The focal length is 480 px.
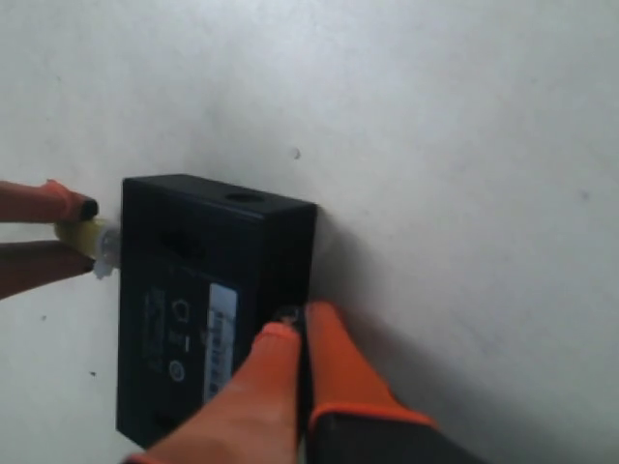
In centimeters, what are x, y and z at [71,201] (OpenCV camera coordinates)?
(-7.0, -0.3, 14.2)

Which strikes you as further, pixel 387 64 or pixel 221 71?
pixel 221 71

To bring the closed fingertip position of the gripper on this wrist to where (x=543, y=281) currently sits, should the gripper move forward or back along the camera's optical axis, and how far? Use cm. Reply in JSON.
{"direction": "back", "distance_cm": 1.8}

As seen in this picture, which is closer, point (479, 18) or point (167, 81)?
point (479, 18)

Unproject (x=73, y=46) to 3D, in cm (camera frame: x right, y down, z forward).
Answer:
(-9.1, -6.4, 18.6)

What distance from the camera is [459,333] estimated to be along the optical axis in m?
0.11

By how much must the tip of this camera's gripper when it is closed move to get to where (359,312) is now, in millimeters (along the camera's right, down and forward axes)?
(14, -5, 8)

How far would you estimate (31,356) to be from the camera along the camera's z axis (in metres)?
0.23

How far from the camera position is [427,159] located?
0.11 meters

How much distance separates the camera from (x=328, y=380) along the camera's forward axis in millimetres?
81

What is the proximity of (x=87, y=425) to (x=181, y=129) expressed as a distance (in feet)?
0.47

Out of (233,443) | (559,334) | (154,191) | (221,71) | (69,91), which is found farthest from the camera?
(69,91)

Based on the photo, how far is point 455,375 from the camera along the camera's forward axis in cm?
11.6

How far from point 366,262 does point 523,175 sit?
4.4cm

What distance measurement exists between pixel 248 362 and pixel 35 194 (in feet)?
0.28

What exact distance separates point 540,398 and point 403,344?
32mm

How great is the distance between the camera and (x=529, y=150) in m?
0.10

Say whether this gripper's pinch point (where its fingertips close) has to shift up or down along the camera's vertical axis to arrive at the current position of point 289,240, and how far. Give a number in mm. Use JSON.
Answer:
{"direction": "up", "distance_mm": 25}

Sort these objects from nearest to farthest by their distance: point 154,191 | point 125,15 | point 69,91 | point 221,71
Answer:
point 154,191 → point 221,71 → point 125,15 → point 69,91

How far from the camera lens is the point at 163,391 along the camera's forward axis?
0.13 m

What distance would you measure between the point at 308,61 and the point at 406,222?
51 mm

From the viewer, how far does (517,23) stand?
0.327 ft

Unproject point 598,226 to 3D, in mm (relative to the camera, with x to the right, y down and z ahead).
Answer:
(58, 3, 96)

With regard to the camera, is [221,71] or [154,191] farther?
[221,71]

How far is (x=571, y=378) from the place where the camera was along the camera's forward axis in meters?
0.10

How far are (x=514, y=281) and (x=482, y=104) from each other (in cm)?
4.0

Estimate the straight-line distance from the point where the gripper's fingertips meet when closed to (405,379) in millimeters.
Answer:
28
